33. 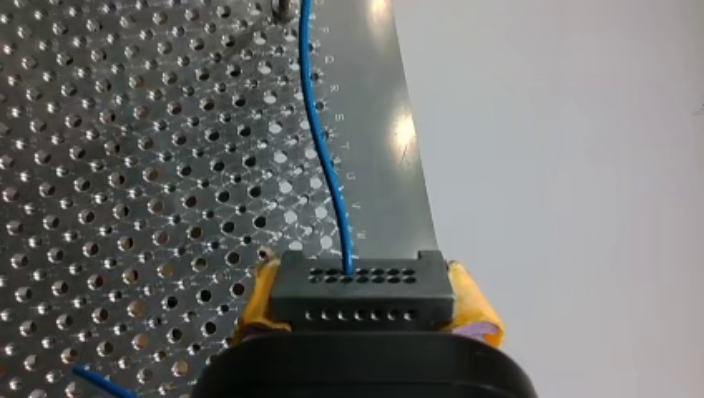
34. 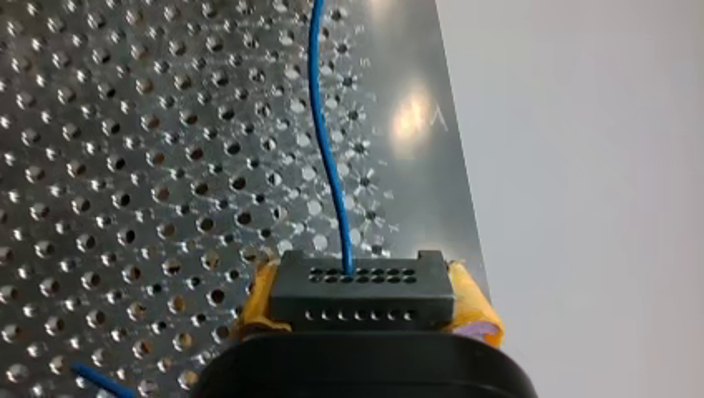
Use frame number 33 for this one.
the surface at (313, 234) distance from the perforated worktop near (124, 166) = 12 cm
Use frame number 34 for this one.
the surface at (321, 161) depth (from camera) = 28 cm
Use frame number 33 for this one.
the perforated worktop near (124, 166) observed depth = 31 cm
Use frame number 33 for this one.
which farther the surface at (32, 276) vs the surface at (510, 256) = the surface at (510, 256)
